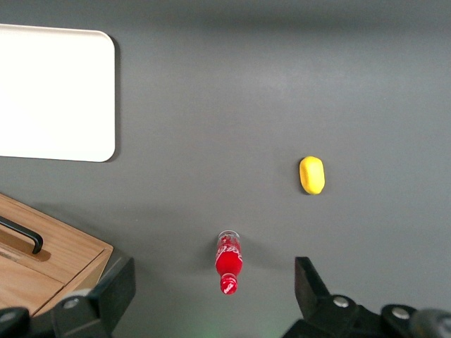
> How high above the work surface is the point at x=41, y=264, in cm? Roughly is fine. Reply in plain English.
Its height is 15 cm.
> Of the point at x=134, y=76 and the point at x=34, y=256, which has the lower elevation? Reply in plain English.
It's the point at x=134, y=76.
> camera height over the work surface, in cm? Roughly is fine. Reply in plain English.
The camera is at 59 cm.
